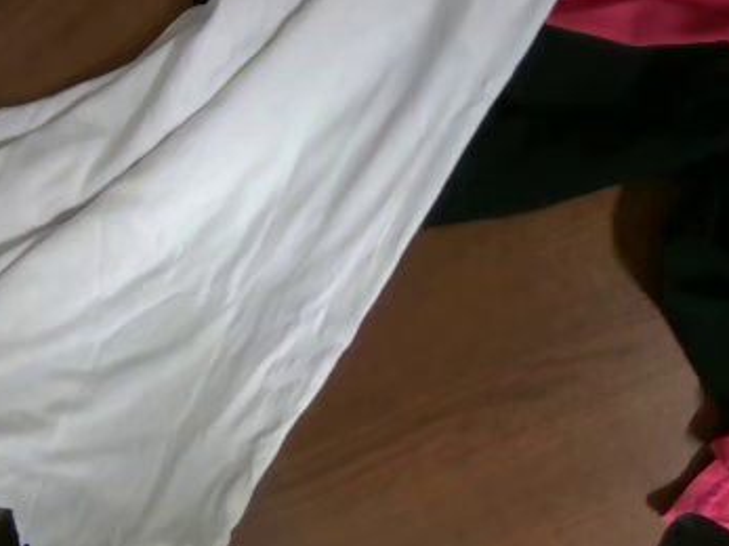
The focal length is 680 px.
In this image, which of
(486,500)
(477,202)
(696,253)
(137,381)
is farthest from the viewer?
(137,381)

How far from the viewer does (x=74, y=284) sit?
406 mm

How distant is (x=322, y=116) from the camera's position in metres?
0.365

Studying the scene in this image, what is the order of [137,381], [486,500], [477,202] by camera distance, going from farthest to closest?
[137,381]
[486,500]
[477,202]

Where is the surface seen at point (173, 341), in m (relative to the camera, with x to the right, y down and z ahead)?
(-0.115, 0.041, 0.403)

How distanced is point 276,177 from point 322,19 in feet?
0.279

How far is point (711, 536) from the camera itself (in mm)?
84

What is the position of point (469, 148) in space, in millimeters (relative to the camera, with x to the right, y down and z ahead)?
(53, -63, 352)

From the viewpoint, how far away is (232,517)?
1.341ft

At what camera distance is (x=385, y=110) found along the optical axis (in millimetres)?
358

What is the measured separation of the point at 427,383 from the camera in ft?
1.241

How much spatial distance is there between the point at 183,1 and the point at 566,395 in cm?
30.3

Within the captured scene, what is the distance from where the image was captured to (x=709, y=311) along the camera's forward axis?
32.1cm

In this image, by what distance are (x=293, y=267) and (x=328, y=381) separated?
2.70 inches

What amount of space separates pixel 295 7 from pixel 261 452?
0.252 m

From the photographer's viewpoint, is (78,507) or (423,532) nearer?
(423,532)

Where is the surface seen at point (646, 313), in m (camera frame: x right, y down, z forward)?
(0.143, 0.021, 0.351)

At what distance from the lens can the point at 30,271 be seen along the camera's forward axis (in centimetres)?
40.9

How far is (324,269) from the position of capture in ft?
1.241

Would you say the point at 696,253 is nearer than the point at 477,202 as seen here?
Yes

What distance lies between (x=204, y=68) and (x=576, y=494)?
308 mm

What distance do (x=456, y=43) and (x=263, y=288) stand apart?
16.6 cm

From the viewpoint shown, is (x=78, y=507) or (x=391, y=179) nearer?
(x=391, y=179)
